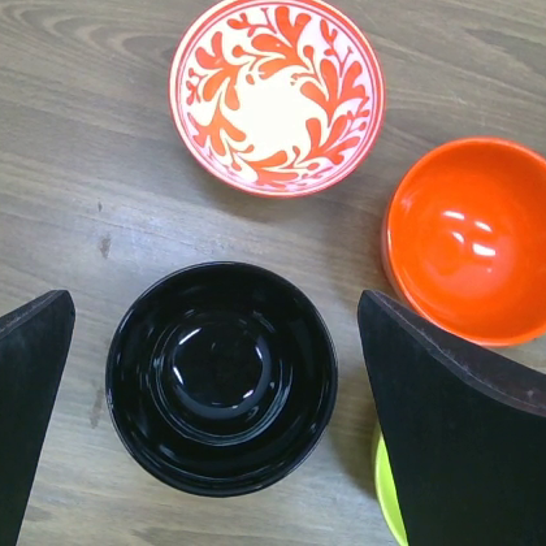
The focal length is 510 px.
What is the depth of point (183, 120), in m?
0.265
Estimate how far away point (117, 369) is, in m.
0.243
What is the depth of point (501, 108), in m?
0.338
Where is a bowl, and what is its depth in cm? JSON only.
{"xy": [277, 100], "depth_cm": 31.0}
